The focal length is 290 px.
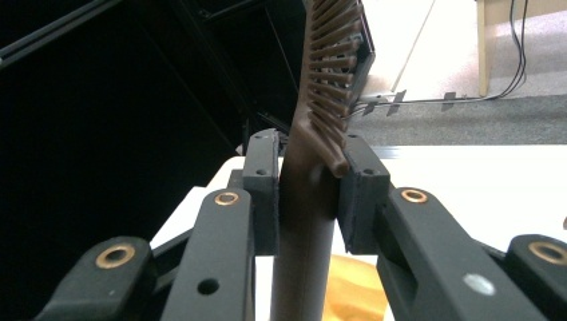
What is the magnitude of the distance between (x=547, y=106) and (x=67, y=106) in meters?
1.68

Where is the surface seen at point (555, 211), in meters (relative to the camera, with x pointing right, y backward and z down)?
(0.265, -0.281, 0.050)

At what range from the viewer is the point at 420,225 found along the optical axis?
6.3cm

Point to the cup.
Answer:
(351, 286)

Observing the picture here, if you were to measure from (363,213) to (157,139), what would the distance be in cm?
118.3

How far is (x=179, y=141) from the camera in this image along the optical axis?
4.028 ft

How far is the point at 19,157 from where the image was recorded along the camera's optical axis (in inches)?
31.02

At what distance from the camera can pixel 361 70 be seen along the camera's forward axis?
1.74 metres

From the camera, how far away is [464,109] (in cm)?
128.1

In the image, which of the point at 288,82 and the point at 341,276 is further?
the point at 288,82

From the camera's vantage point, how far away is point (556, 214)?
28.0 cm

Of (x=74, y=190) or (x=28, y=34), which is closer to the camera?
(x=28, y=34)

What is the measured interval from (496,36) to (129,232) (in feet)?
5.17

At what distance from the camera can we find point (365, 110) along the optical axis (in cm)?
160.0

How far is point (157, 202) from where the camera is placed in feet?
3.74

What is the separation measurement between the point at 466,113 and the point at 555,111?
28.5 cm

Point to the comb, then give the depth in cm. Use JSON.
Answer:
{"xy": [314, 166], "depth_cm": 8.4}

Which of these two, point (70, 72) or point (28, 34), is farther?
point (70, 72)

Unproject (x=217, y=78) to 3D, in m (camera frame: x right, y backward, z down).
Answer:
(-0.302, -1.337, -0.377)
